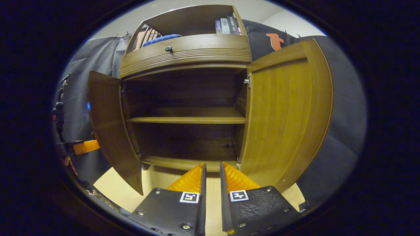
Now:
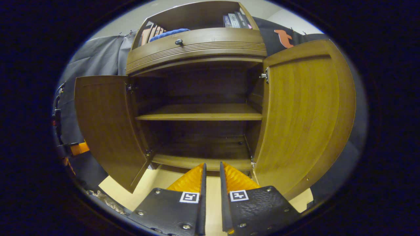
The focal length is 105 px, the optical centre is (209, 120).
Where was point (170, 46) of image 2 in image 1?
[161, 52]
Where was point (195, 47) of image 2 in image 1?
[184, 54]
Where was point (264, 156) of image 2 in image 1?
[247, 158]
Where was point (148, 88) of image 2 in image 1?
[140, 91]
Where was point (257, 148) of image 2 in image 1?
[242, 150]
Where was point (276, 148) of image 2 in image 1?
[257, 150]
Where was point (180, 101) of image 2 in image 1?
[170, 104]
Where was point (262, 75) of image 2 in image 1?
[245, 81]
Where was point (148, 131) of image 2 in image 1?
[139, 133]
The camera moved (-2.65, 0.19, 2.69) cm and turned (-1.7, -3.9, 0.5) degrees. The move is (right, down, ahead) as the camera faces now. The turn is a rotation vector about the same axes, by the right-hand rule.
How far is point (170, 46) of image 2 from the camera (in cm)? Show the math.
In image 1: (161, 52)
Lens distortion: too large to triangulate
Estimated depth ≈ 26.1 cm
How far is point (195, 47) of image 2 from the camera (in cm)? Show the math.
In image 1: (184, 54)
Lens distortion: too large to triangulate
Estimated depth ≈ 25.6 cm
